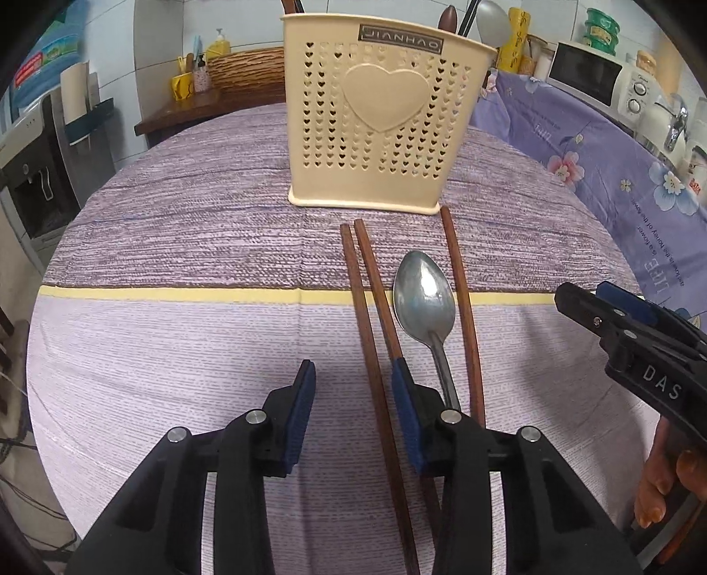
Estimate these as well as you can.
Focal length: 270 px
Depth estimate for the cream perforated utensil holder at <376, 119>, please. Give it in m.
0.155
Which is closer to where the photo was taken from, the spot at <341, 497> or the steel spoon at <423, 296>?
spot at <341, 497>
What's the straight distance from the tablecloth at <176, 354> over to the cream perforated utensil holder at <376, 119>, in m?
0.192
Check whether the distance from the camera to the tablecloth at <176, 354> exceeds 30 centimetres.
no
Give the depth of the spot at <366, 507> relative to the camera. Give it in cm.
9.2
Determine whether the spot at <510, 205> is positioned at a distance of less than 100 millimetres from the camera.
no
